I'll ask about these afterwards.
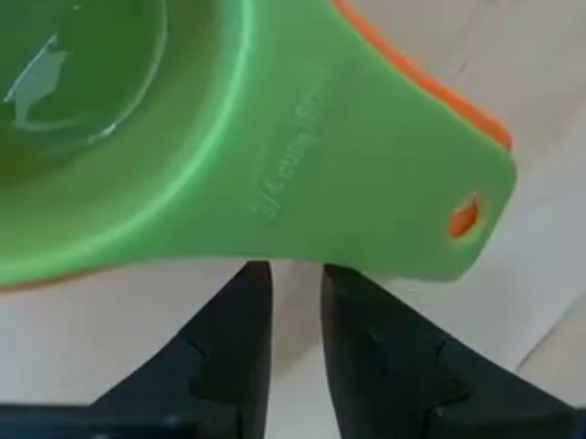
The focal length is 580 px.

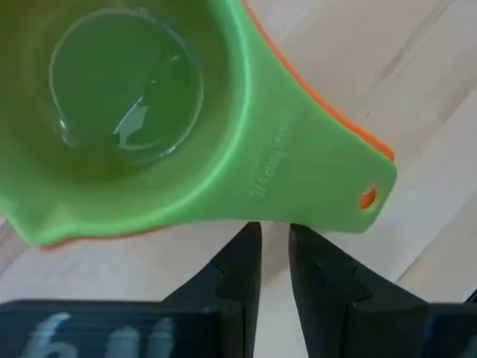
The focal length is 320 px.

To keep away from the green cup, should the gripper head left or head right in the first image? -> Right
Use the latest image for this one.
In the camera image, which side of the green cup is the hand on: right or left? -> Right
